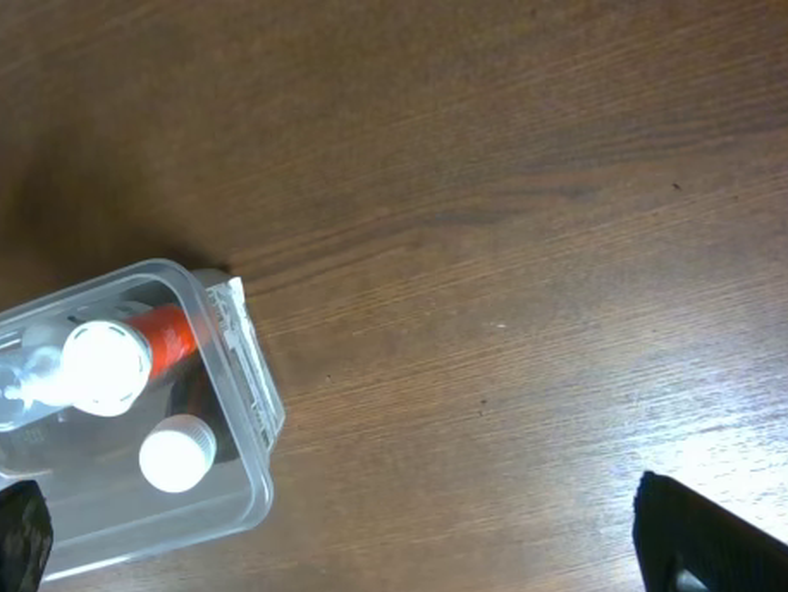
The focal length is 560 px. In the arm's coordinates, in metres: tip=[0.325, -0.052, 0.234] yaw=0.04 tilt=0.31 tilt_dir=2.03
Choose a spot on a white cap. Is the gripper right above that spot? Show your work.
White cap: at (178, 450)
Spot straight below the gripper: (377, 308)
Gap right in the picture ≈ -0.081 m
Gap up in the picture ≈ -0.048 m
Picture right, in the arm's axes = (cos(yaw), sin(yaw)) = (cos(0.04), sin(0.04)) = (0.999, 0.040)
Picture up, in the arm's axes = (-sin(yaw), cos(yaw)) = (-0.040, 0.999)
Move = gap right × picture right + gap up × picture up = -0.081 × (0.999, 0.040) + (-0.048) × (-0.040, 0.999) = (-0.079, -0.051) m
Target = tip + move = (0.325, -0.052) + (-0.079, -0.051) = (0.246, -0.103) m
Length of the move = √((-0.079)² + (-0.051)²) = 0.094 m
Lined up (within 0.02 m)? 0.094 ≥ 0.02, so no
